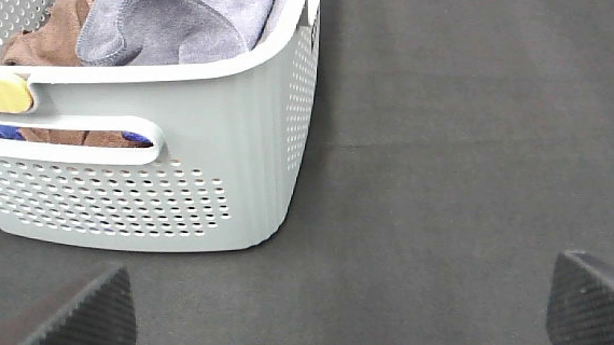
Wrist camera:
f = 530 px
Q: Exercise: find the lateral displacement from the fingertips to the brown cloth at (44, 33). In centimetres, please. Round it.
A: 24 to the left
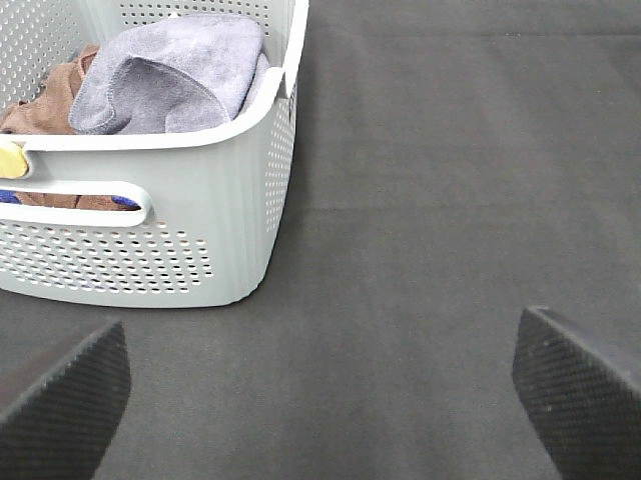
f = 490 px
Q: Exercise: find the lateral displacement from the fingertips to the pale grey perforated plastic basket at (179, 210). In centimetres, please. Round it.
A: 8 to the left
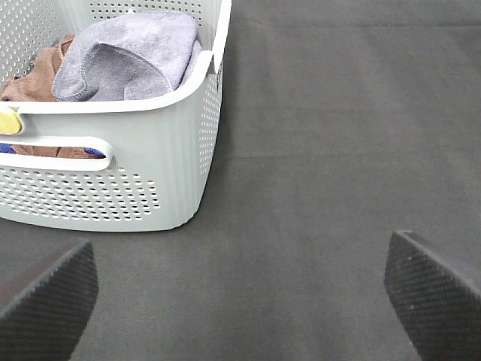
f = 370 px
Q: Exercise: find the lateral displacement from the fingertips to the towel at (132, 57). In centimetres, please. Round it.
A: 12 to the left
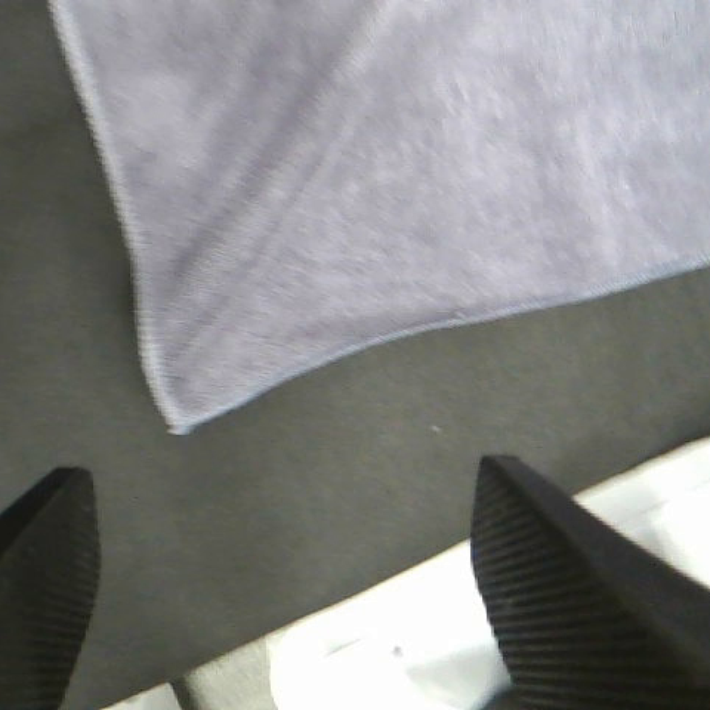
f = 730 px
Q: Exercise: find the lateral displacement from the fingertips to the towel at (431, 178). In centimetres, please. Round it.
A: 7 to the right
